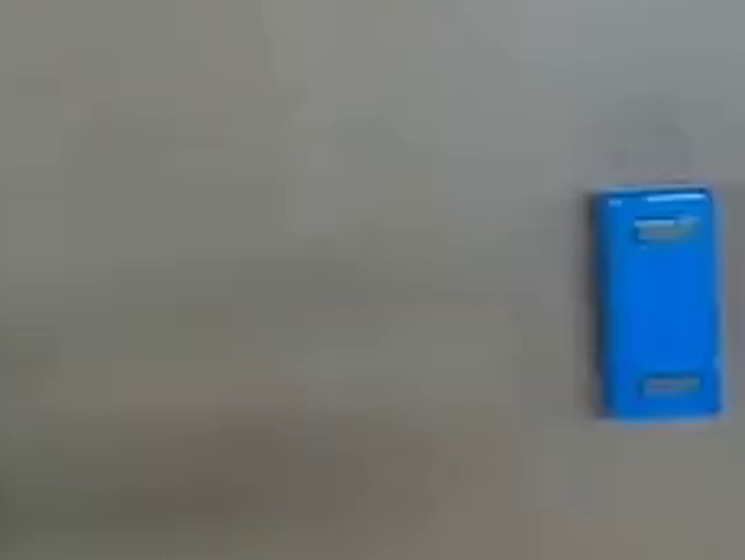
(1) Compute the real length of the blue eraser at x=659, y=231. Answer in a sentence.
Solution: Measured end to end, the blue eraser at x=659, y=231 is approximately 10.8 cm.
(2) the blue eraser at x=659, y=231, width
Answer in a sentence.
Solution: From the image, the width of the blue eraser at x=659, y=231 is estimated at 5.5 cm.
